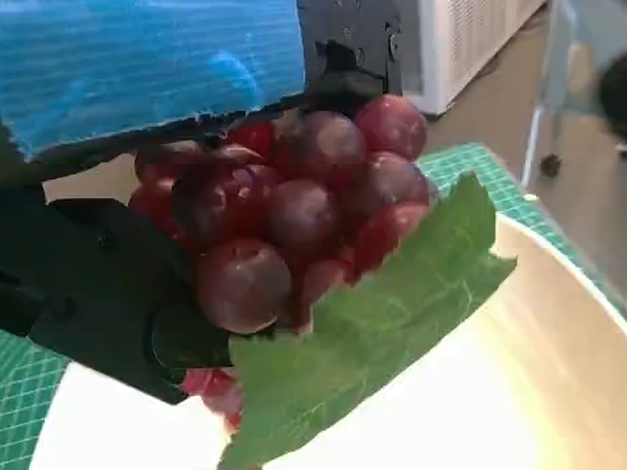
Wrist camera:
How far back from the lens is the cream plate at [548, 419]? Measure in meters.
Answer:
0.236 meters
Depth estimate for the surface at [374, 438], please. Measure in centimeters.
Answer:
24.4 centimeters
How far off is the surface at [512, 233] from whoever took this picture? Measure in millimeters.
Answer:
257 millimeters
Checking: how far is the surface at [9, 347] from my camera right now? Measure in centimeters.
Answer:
33.2 centimeters
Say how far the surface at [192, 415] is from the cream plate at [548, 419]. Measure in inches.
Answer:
6.6 inches
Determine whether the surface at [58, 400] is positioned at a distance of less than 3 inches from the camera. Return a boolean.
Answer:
false
